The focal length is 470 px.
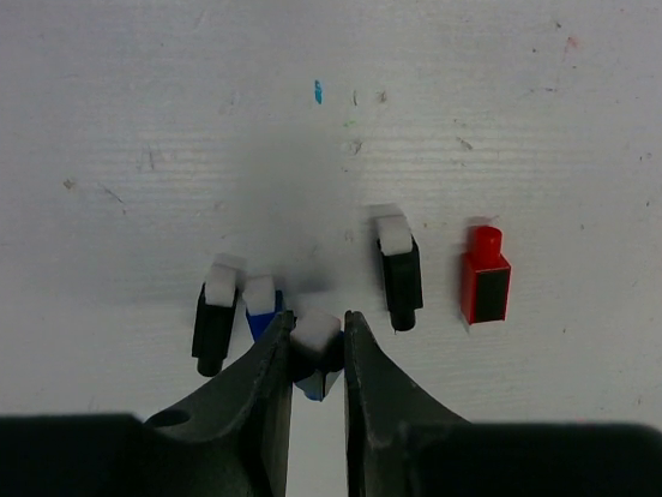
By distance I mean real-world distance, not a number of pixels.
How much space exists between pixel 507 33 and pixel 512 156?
0.120ft

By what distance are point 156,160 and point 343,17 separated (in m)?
0.066

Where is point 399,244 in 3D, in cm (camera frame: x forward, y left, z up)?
(14.5, -2.2, 0.1)

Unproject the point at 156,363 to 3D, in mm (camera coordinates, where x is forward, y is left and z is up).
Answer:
(175, 64, -42)

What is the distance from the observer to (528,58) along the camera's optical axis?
0.129 metres

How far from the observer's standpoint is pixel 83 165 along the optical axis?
0.137m

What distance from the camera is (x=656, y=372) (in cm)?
19.7

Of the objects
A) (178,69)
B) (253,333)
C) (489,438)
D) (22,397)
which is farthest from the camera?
(22,397)

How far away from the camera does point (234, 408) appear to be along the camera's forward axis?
0.080m

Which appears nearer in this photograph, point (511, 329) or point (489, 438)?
point (489, 438)

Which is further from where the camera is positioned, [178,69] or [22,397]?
[22,397]

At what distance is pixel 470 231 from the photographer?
15.6 cm

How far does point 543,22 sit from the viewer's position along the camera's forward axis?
125 mm

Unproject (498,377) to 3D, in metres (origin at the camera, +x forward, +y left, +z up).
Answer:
(0.191, -0.070, -0.054)

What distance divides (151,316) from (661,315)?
19.6cm

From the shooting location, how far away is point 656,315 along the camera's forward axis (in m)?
0.181

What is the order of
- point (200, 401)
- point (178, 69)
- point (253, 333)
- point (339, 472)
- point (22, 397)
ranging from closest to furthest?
point (200, 401)
point (178, 69)
point (253, 333)
point (22, 397)
point (339, 472)

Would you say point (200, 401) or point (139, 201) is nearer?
point (200, 401)

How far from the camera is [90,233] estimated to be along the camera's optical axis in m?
0.148

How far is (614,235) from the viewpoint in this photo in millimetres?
161

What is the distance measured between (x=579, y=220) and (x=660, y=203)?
29 millimetres

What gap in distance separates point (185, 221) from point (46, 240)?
43 mm

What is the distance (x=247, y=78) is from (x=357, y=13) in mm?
34
